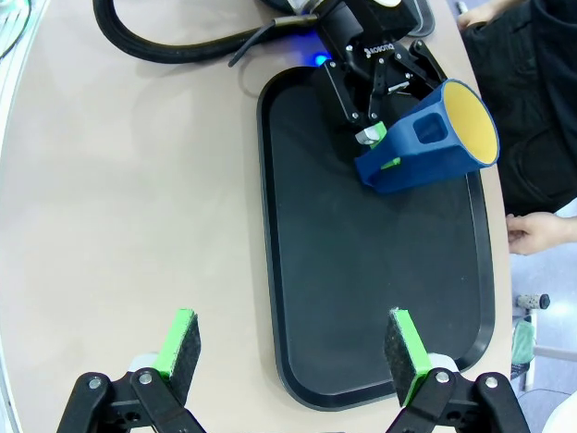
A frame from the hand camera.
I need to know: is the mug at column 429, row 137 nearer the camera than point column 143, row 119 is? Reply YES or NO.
YES
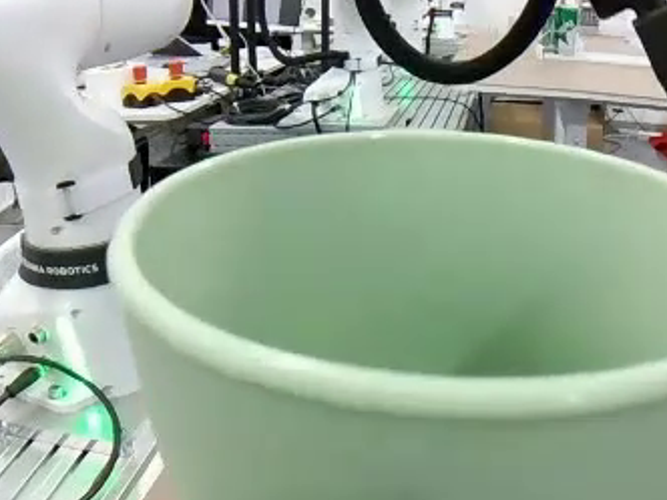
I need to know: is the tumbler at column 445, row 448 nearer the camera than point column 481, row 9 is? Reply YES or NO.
YES
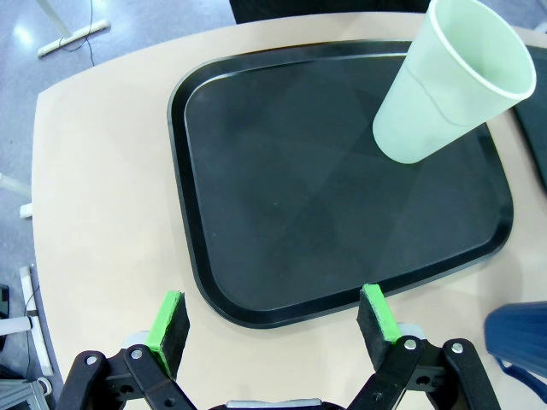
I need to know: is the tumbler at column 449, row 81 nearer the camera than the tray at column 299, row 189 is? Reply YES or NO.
YES
